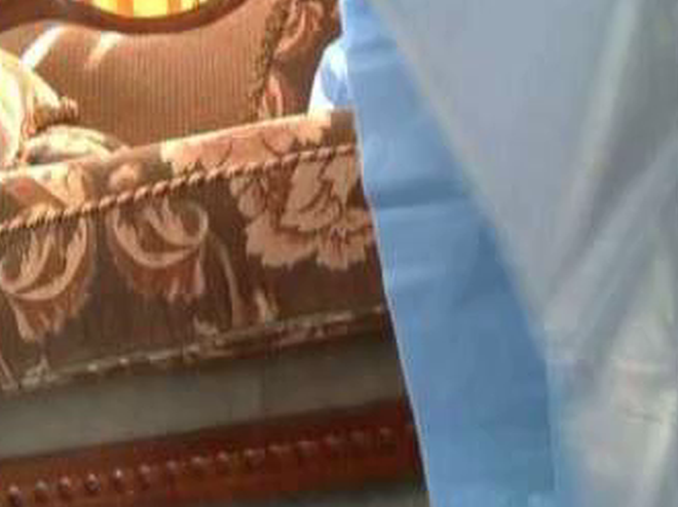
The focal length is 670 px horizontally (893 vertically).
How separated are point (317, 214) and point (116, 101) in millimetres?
1025

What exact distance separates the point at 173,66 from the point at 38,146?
0.447m

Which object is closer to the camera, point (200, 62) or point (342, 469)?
point (342, 469)

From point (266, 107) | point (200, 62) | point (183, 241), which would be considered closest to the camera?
point (183, 241)

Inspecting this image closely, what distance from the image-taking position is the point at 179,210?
864mm

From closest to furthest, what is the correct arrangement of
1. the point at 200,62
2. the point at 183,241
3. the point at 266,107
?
the point at 183,241 → the point at 266,107 → the point at 200,62

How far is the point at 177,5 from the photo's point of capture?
2.407m

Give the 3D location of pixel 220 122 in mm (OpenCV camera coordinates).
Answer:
(-300, -245, 1694)

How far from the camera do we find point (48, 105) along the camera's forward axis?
158.0cm

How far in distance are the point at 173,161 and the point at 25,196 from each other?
201mm

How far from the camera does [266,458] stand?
0.960 meters

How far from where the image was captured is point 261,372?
959mm

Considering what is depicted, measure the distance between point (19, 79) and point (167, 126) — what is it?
0.353m

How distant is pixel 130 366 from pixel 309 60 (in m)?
0.758

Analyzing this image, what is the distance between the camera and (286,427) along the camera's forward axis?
96.7 cm

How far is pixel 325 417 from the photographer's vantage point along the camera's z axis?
97.3 cm

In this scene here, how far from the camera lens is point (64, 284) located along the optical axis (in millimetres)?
854

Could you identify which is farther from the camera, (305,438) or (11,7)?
(11,7)

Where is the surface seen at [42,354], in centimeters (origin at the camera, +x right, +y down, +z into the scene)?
(-39.2, 9.9, 85.2)

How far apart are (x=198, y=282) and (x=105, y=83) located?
40.16 inches

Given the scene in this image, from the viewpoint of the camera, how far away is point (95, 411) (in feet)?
3.101

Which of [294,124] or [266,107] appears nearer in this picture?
[294,124]

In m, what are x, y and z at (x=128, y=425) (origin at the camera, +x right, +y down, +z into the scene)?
(-0.312, 0.191, 0.956)
